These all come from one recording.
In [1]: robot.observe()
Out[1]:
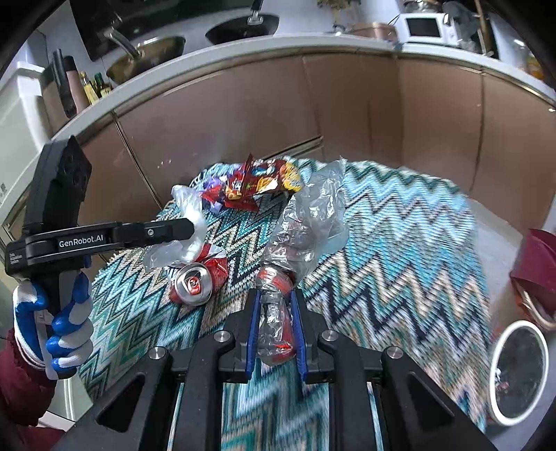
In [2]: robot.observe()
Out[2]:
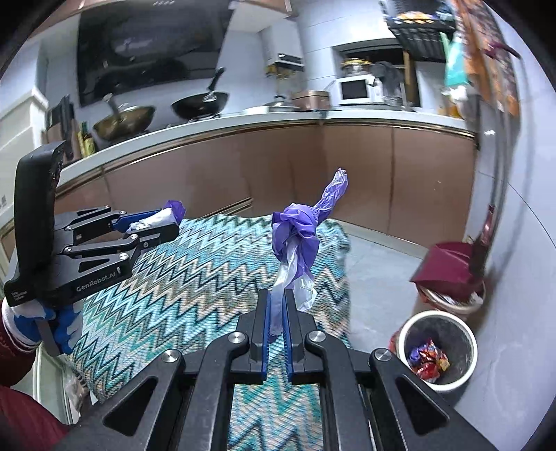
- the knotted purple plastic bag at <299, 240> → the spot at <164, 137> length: 71.5 cm
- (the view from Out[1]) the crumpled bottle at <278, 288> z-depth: 11.2 cm
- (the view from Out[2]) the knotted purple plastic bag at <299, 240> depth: 15.2 cm
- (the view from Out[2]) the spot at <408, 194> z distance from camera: 95.4 cm
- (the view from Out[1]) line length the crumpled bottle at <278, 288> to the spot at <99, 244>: 11.3 cm
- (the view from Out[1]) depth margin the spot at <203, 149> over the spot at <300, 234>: 40.5 cm
